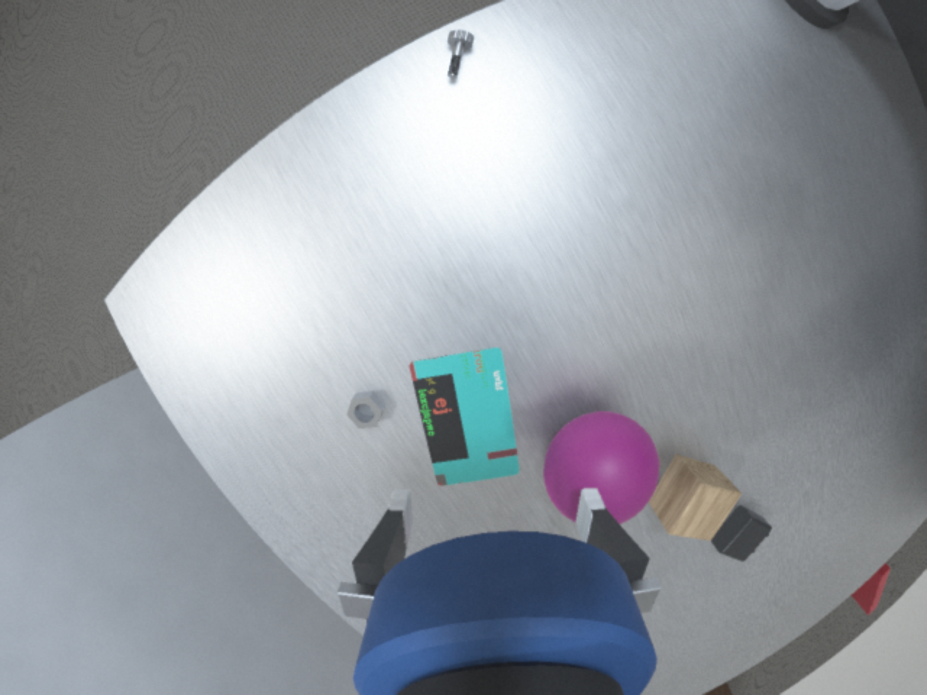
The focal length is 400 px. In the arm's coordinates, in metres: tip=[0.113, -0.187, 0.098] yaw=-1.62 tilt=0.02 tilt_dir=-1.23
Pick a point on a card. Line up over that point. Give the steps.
Card: pixel (467, 416)
Going straight down, the gripper lands at: (488, 433)
Error right in the image ~ -0.013 m
Error up in the image ~ 0.011 m
Image right, in the arm's axes = (cos(yaw), sin(yaw)) = (cos(-1.62), sin(-1.62)) = (-0.049, -0.999)
Image up, in the arm's axes = (-sin(yaw), cos(yaw)) = (0.999, -0.049)
Move = error right * image right + error up * image up = -0.013 * (-0.049, -0.999) + 0.011 * (0.999, -0.049) = (0.012, 0.012) m
Goal = tip + move = (0.113, -0.187) + (0.012, 0.012) = (0.125, -0.175) m
Distance to move = sqrt(0.012**2 + 0.012**2) = 0.017 m
Lined up before the move (within 0.02 m)? 0.017 < 0.02, so yes
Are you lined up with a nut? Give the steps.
Nut: pixel (361, 417)
Going straight down, the gripper lands at: (488, 433)
Error right in the image ~ -0.077 m
Error up in the image ~ 0.011 m
Image right, in the arm's axes = (cos(yaw), sin(yaw)) = (cos(-1.62), sin(-1.62)) = (-0.049, -0.999)
Image up, in the arm's axes = (-sin(yaw), cos(yaw)) = (0.999, -0.049)
Move = error right * image right + error up * image up = -0.077 * (-0.049, -0.999) + 0.011 * (0.999, -0.049) = (0.015, 0.076) m
Goal = tip + move = (0.113, -0.187) + (0.015, 0.076) = (0.128, -0.111) m
Distance to move = sqrt(0.015**2 + 0.076**2) = 0.077 m
Lined up (within 0.02 m)? 0.077 >= 0.02, so no
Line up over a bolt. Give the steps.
Bolt: pixel (459, 45)
Going straight down, the gripper lands at: (488, 433)
Error right in the image ~ -0.016 m
Error up in the image ~ 0.225 m
Image right, in the arm's axes = (cos(yaw), sin(yaw)) = (cos(-1.62), sin(-1.62)) = (-0.049, -0.999)
Image up, in the arm's axes = (-sin(yaw), cos(yaw)) = (0.999, -0.049)
Move = error right * image right + error up * image up = -0.016 * (-0.049, -0.999) + 0.225 * (0.999, -0.049) = (0.226, 0.005) m
Goal = tip + move = (0.113, -0.187) + (0.226, 0.005) = (0.339, -0.182) m
Distance to move = sqrt(0.226**2 + 0.005**2) = 0.226 m
Lined up before the move (within 0.02 m)? 0.226 >= 0.02, so no
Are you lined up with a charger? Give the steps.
Charger: pixel (740, 533)
Going straight down, the gripper lands at: (488, 433)
Error right in the image ~ 0.205 m
Error up in the image ~ -0.092 m
Image right, in the arm's axes = (cos(yaw), sin(yaw)) = (cos(-1.62), sin(-1.62)) = (-0.049, -0.999)
Image up, in the arm's axes = (-sin(yaw), cos(yaw)) = (0.999, -0.049)
Move = error right * image right + error up * image up = 0.205 * (-0.049, -0.999) + (-0.092) * (0.999, -0.049) = (-0.102, -0.200) m
Goal = tip + move = (0.113, -0.187) + (-0.102, -0.200) = (0.011, -0.387) m
Distance to move = sqrt((-0.102)**2 + (-0.200)**2) = 0.225 m
Lined up (within 0.02 m)? 0.225 >= 0.02, so no
